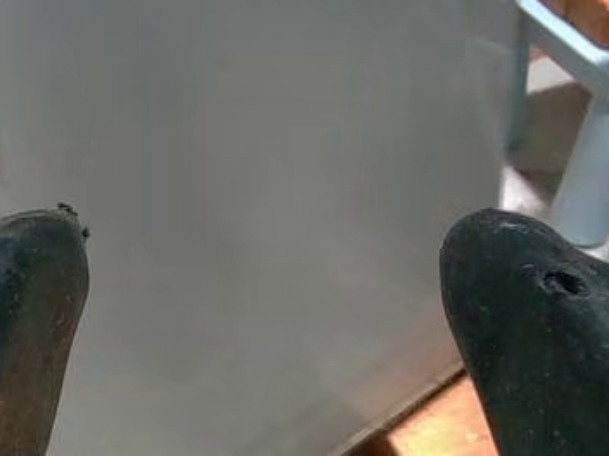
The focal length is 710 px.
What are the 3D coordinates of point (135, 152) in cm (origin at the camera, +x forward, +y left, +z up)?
(34.0, 8.4, 3.7)

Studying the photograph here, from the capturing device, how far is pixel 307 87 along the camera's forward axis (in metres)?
0.39

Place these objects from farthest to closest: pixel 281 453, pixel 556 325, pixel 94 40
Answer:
pixel 281 453 > pixel 94 40 > pixel 556 325

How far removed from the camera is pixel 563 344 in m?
0.07

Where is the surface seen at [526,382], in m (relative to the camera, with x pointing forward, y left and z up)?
(0.083, -0.025, -0.017)

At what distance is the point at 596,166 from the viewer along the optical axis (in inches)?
39.48

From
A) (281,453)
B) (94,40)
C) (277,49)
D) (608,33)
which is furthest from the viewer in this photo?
(608,33)

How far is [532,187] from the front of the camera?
1.17 meters

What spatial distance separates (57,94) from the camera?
296 mm

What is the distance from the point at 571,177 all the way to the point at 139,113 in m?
0.84

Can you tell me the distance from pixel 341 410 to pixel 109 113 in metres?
0.40

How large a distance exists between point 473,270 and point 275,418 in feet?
1.62

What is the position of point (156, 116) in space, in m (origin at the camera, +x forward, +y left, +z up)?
(0.336, 0.073, 0.054)

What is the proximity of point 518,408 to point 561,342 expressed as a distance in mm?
14

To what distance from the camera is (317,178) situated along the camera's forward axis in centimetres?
43.5

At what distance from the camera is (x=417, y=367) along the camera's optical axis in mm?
673

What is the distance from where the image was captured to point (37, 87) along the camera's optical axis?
0.948 feet

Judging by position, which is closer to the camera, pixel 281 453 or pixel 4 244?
pixel 4 244

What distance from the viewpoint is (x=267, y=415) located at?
55.7cm

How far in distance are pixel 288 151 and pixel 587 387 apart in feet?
1.12

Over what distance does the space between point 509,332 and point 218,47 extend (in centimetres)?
27.6

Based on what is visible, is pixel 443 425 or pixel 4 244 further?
pixel 443 425

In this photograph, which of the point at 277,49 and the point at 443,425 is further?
the point at 443,425
